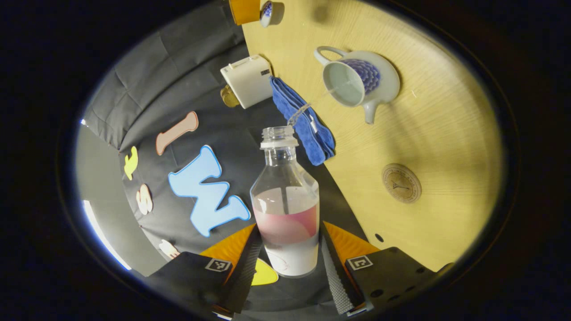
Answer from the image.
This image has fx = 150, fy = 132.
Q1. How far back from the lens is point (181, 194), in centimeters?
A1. About 52.8 cm.

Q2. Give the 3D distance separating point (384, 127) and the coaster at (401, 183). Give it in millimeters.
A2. About 129 mm.

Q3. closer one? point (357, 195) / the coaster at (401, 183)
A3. The coaster at (401, 183).

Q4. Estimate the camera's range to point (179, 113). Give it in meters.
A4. About 0.595 m.

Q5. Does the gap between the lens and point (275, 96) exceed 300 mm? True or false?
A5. True.

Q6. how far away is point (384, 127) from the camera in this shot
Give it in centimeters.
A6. About 19.2 cm.

